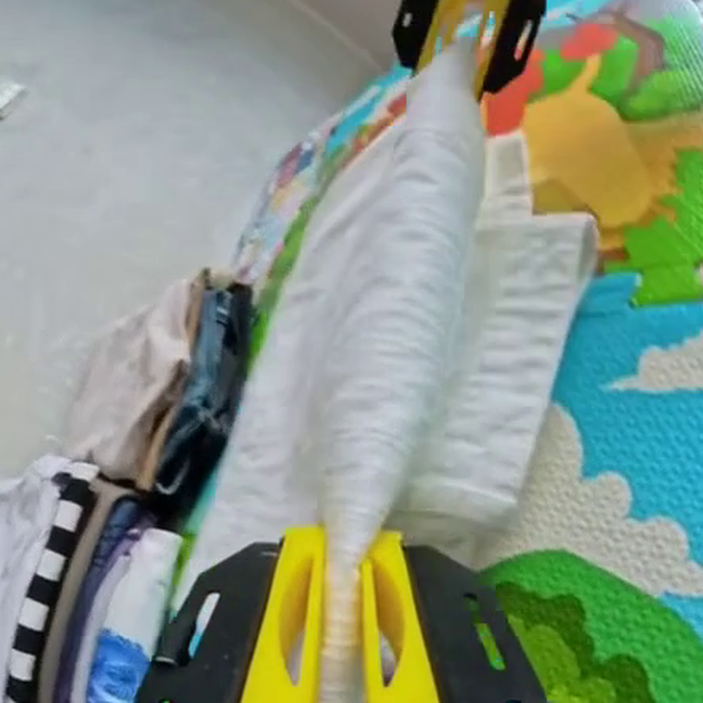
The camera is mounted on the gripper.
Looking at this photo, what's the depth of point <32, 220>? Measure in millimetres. 1036
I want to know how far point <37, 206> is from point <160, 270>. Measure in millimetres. 395
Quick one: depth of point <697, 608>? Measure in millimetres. 171
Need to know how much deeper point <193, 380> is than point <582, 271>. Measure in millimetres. 413
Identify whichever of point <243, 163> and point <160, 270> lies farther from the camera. point <243, 163>
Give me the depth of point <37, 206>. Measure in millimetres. 1052
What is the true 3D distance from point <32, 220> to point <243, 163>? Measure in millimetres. 705
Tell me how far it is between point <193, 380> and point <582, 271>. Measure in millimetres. 610
